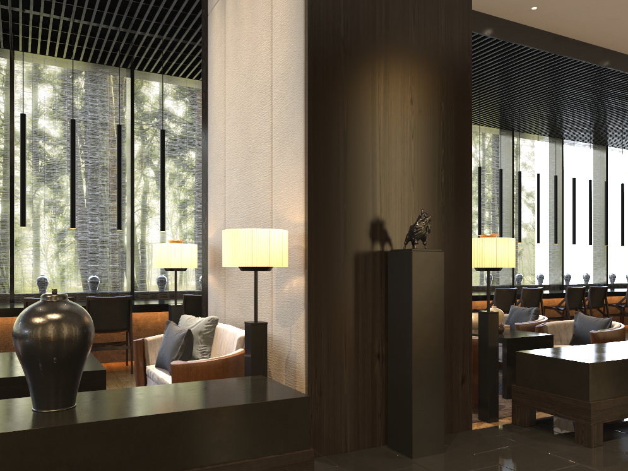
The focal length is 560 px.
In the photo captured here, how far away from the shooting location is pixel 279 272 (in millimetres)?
3616

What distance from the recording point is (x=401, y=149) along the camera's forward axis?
357 cm

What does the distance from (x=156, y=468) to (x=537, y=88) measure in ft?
27.8

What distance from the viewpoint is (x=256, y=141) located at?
4.03m

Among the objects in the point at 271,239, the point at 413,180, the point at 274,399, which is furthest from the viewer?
the point at 413,180

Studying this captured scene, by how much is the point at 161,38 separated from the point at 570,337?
5.82 m

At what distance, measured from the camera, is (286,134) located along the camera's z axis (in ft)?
11.7

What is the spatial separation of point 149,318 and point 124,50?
3631 mm

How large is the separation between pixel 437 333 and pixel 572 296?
6.98 metres

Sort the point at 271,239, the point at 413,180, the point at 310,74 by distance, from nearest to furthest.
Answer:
1. the point at 271,239
2. the point at 310,74
3. the point at 413,180

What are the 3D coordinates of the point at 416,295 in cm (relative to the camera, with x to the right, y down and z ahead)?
(59, 35, 321)

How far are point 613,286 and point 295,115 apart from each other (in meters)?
12.0

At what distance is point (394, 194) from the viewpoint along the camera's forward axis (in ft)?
11.6

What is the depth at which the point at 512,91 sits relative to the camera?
901 cm

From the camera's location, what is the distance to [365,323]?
3.38 m

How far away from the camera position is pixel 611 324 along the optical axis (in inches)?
207

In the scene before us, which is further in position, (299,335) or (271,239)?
(299,335)

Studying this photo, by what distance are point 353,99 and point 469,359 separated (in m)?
1.88

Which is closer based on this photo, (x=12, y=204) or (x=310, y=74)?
(x=310, y=74)

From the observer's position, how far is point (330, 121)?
3342 mm

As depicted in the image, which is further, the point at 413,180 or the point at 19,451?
the point at 413,180

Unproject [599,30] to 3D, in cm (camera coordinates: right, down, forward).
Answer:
(368, -263, 739)

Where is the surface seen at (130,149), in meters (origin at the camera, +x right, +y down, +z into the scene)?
(-2.59, -1.21, 7.98)
